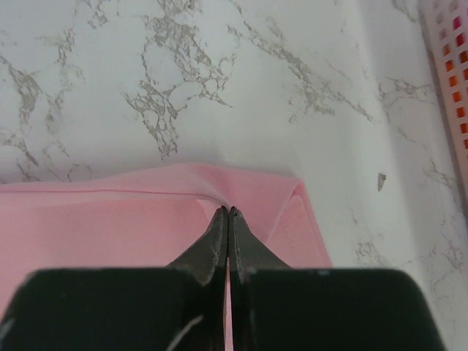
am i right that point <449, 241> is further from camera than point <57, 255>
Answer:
yes
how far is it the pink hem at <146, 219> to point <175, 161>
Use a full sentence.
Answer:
The 3D distance between the pink hem at <146, 219> and point <175, 161> comes to 4.1 cm.
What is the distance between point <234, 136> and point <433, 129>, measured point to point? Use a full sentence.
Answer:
The vector from point <234, 136> to point <433, 129> has a length of 14.6 cm.
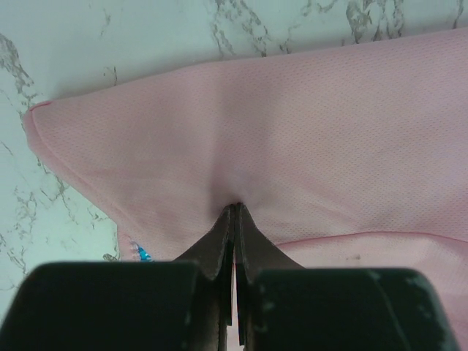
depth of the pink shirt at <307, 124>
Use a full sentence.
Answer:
Judging by eye, the pink shirt at <307, 124> is 12.7 cm from the camera.
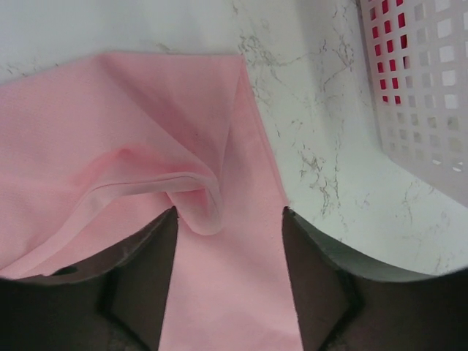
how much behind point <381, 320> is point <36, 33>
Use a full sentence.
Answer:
Relative to point <381, 320>, point <36, 33> is further back by 9.5 cm.
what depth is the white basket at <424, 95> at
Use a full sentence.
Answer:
From the lens, the white basket at <424, 95> is about 14.5 cm away.
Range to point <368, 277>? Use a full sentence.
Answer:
The estimated depth of point <368, 277> from the camera is 6.4 cm.
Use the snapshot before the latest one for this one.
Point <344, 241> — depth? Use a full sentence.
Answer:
The distance between the lens and point <344, 241> is 15.2 cm.
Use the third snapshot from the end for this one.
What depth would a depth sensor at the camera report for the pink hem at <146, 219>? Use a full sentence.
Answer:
In camera coordinates, the pink hem at <146, 219> has a depth of 18.0 cm.
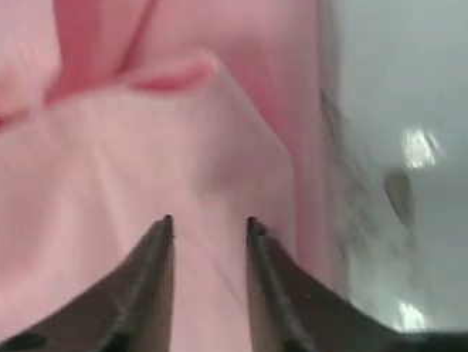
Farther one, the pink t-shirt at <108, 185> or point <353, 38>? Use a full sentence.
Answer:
From the camera's viewpoint, the farther of the pink t-shirt at <108, 185> and point <353, 38> is the pink t-shirt at <108, 185>.
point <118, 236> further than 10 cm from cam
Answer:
yes
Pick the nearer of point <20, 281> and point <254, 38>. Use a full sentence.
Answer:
Measured from the camera, the closer of point <20, 281> and point <254, 38> is point <254, 38>.
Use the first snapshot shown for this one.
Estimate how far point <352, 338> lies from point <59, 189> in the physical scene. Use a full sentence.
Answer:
The direct distance between point <59, 189> and point <352, 338> works out to 18.4 cm.
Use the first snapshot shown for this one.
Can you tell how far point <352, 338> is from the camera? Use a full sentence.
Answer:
Relative to the camera, point <352, 338> sits at a depth of 2.9 cm.
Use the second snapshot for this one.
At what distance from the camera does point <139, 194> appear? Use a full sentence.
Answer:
Point <139, 194> is at a depth of 14.5 cm.
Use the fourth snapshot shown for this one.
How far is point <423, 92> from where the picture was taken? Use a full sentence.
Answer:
The distance between the lens and point <423, 92> is 13.5 cm.
